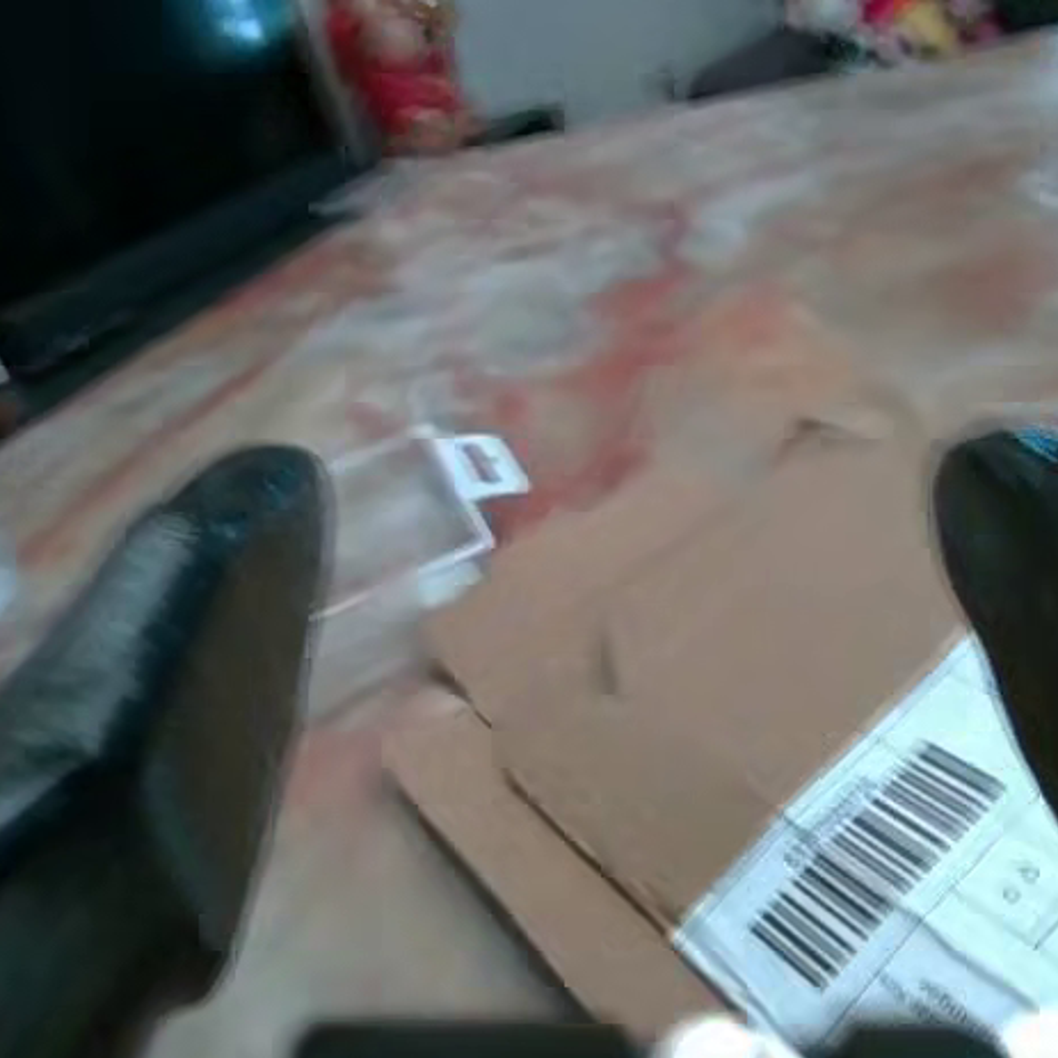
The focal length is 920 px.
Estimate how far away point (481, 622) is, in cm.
24.1
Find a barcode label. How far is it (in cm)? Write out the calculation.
Location: (826, 915)
Edges: (840, 826), (910, 890)
Size in the image = sqrt((910 - 840)**2 + (890 - 826)**2) = 95 px
True size ~ 1.5 cm
Depth = focal length * true size / size in the image = 920 * 1.5 / 95 = 14.5 cm
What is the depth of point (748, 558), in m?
0.229
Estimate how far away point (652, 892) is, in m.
0.159
